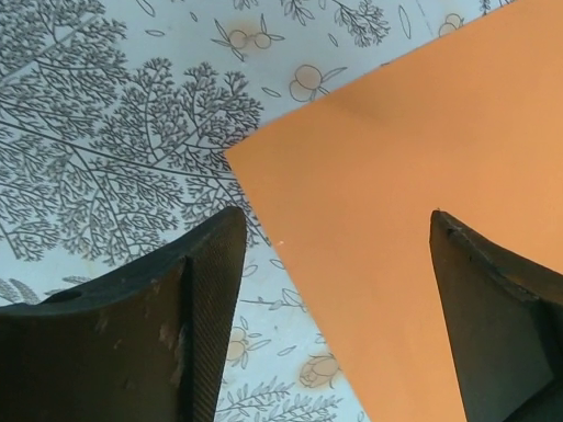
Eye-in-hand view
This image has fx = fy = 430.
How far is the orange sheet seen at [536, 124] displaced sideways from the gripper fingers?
Looks like 99 mm to the right.
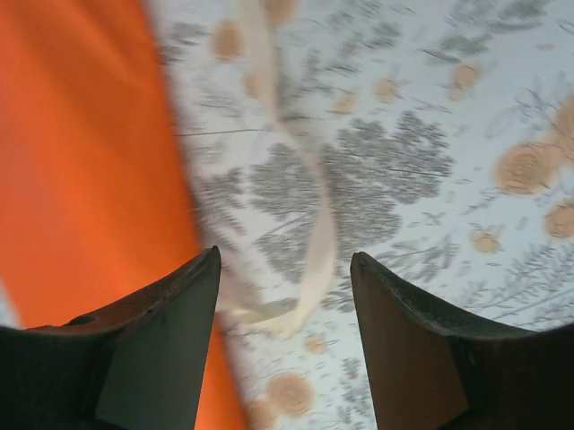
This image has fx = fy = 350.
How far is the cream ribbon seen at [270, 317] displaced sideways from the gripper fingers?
Looks like 13 mm to the left.
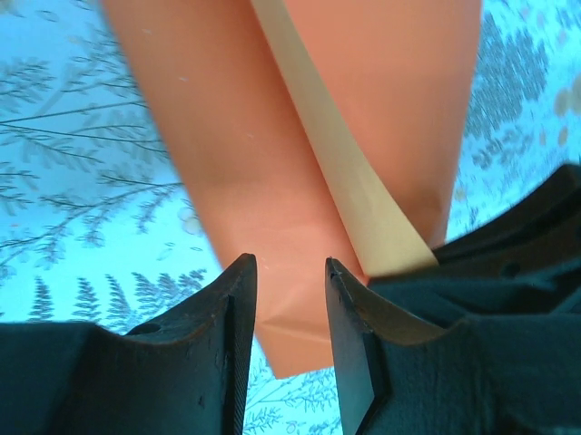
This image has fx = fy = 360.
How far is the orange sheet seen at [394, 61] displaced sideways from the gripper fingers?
Looks like 74 mm to the right.
